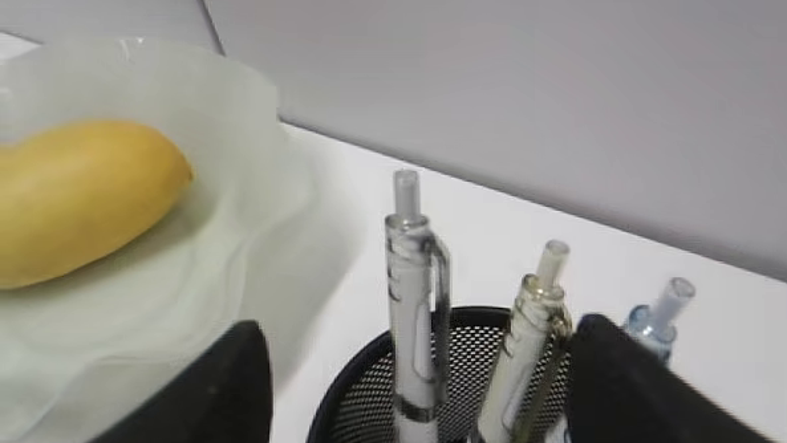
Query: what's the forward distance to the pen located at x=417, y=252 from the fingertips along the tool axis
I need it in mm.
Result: 26 millimetres
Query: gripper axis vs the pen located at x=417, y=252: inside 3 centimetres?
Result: Yes
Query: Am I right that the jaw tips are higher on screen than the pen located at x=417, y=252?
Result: No
